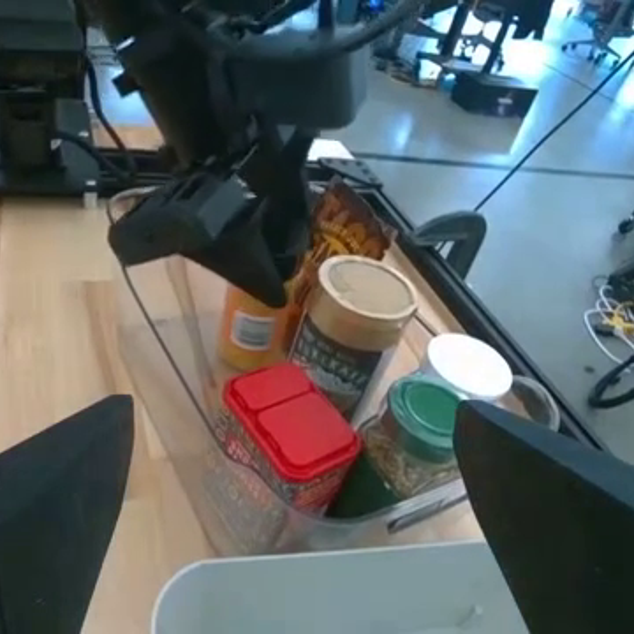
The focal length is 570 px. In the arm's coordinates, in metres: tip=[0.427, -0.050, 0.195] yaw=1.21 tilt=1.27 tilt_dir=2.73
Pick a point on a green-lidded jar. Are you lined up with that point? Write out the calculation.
Green-lidded jar: at (416, 423)
Going straight down, the gripper lands: below the image
Offset right in the image ≈ 0.081 m
Offset up in the image ≈ 0.097 m
Image right, in the arm's axes = (cos(yaw), sin(yaw)) = (cos(1.21), sin(1.21)) = (0.353, 0.936)
Image up, in the arm's axes = (-sin(yaw), cos(yaw)) = (-0.936, 0.353)
Move = offset right × image right + offset up × image up = 0.081 × (0.353, 0.936) + 0.097 × (-0.936, 0.353) = (-0.062, 0.110) m
Target = tip + move = (0.427, -0.050) + (-0.062, 0.110) = (0.365, 0.060) m
Distance to move = √((-0.062)² + 0.110²) = 0.126 m
Lined up (within 0.02 m)? 0.126 ≥ 0.02, so no
